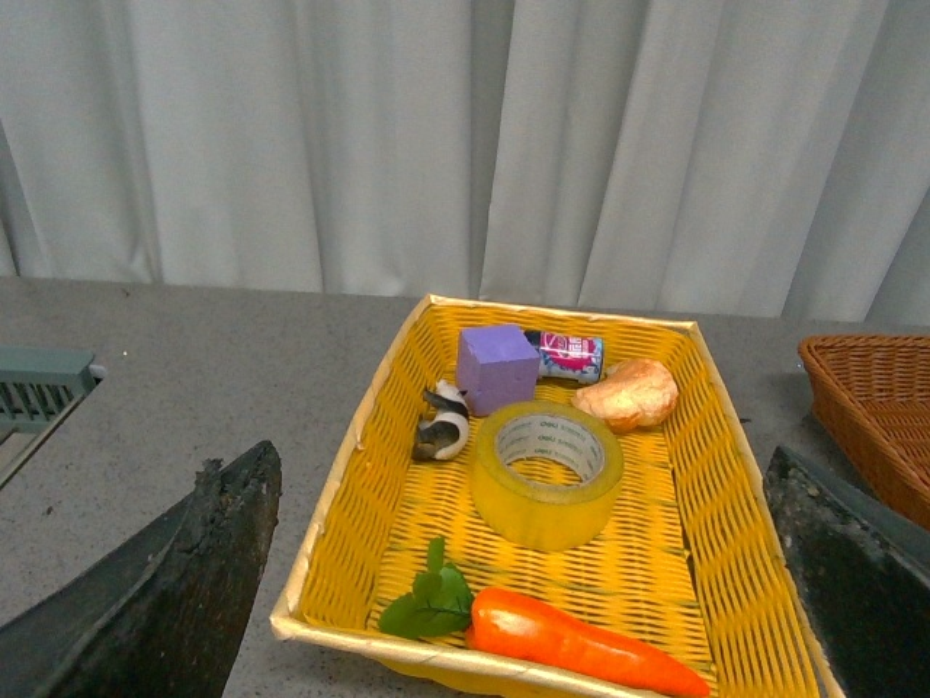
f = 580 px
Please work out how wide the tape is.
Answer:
10.2 centimeters.
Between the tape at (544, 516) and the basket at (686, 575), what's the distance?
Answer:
11.0 centimeters.
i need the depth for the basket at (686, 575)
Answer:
40.4 centimeters.
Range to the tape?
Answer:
39.6 centimeters.
